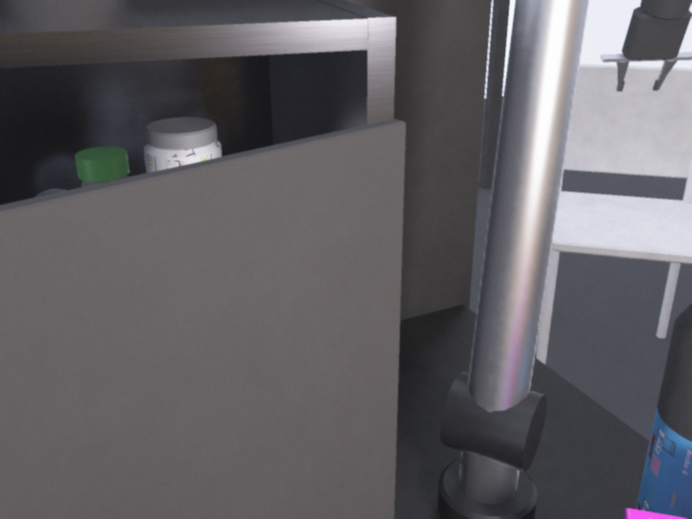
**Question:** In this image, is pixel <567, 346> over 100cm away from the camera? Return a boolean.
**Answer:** True

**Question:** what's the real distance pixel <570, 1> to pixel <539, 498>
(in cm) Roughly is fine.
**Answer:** ~47cm

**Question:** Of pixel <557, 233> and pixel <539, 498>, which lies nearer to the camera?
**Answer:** Pixel <539, 498>

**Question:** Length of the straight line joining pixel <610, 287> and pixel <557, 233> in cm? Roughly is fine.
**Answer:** ~84cm

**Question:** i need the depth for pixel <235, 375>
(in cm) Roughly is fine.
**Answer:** ~33cm

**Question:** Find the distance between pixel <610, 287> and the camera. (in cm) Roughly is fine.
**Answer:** ~271cm

